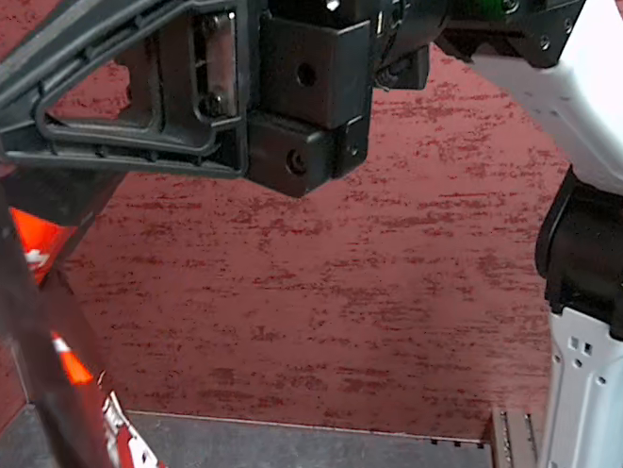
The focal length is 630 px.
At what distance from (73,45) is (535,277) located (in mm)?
755

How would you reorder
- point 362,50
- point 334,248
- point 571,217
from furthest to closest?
point 334,248 > point 571,217 > point 362,50

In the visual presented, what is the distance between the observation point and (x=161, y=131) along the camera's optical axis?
7.74 inches

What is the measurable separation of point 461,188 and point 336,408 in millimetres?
365

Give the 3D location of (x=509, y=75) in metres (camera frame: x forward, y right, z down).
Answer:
(0.336, 0.098, -0.075)

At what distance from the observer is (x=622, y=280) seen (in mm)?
437

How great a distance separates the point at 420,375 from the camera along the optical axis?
0.909 meters

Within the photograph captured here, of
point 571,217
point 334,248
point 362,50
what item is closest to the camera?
point 362,50

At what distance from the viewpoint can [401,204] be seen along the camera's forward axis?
82.0cm

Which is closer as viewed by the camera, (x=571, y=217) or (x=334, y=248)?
(x=571, y=217)

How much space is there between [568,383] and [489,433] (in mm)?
440

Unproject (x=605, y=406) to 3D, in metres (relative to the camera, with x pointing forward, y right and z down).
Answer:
(0.472, 0.203, 0.114)

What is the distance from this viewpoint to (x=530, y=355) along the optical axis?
87.0 cm

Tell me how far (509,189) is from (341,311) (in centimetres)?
26.6

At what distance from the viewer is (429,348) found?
0.891 metres

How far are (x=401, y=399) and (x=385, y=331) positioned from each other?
106mm

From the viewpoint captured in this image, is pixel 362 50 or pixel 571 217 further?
pixel 571 217

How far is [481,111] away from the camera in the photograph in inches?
29.90

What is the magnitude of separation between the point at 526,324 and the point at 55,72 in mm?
787

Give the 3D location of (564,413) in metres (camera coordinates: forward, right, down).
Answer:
(0.490, 0.183, 0.125)

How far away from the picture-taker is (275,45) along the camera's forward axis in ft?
0.630

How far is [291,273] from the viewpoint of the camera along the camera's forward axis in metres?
0.883
